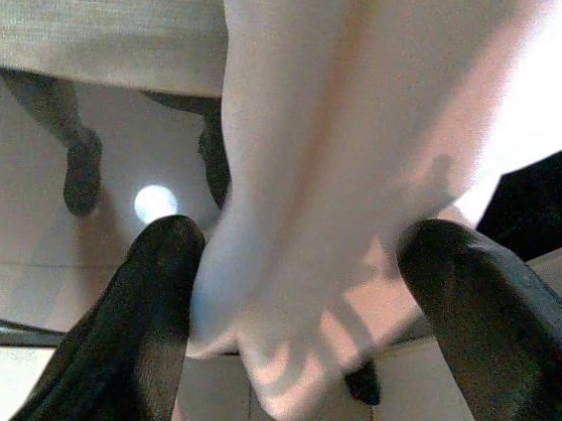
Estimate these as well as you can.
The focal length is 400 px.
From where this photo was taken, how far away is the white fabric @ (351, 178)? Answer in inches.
Approximately 3.2 in
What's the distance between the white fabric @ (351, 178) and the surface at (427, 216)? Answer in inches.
Approximately 1.0 in
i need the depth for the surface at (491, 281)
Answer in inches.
Approximately 2.8 in
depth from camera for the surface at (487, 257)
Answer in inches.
Approximately 3.0 in
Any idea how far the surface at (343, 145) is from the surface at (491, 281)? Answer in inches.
Approximately 1.4 in
